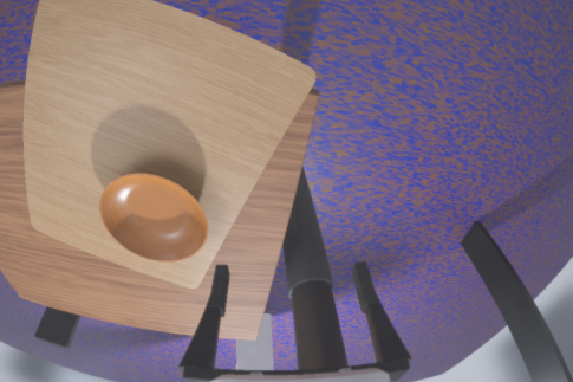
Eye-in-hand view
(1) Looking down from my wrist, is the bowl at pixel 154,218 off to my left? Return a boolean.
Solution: true
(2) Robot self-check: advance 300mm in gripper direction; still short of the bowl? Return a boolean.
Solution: false
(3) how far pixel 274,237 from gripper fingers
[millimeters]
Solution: 287mm
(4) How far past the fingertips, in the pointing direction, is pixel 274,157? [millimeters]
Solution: 219mm
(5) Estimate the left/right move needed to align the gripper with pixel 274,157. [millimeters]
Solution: left 8mm
